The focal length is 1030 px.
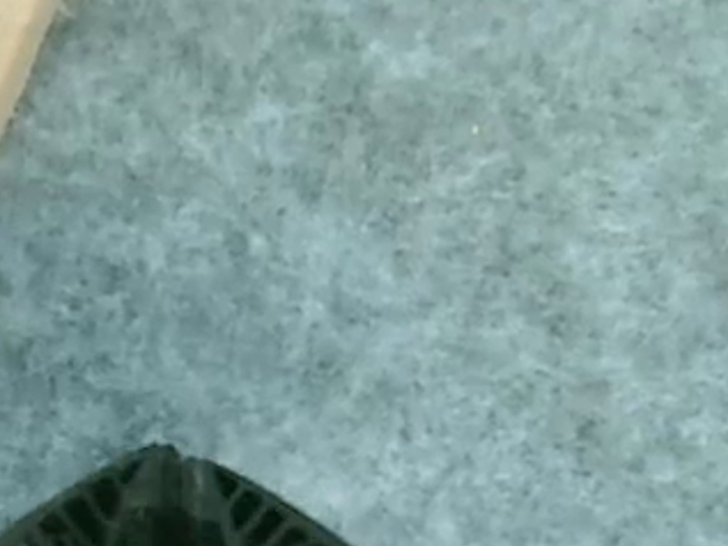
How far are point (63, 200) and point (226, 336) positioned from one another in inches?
1.12

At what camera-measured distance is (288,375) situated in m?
0.137

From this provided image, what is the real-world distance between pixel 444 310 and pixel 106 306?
0.149ft

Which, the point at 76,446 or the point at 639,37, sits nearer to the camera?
the point at 76,446

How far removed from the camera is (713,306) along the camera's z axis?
0.148 metres

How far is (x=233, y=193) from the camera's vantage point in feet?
0.459

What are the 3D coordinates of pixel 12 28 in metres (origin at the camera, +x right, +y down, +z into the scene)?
(-0.046, -0.032, 0.132)

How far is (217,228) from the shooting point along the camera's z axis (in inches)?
5.46

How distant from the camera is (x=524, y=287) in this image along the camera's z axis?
14.4 cm

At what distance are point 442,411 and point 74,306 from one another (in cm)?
5.1

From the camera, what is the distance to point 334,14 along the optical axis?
146mm

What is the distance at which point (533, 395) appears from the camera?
142 mm

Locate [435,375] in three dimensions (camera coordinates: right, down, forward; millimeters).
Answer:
(9, 14, 141)

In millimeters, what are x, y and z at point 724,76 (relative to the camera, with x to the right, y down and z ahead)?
(50, -28, 154)

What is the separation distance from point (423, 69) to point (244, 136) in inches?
1.06

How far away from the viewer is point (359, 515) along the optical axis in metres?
0.136

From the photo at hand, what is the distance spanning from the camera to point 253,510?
0.114 m
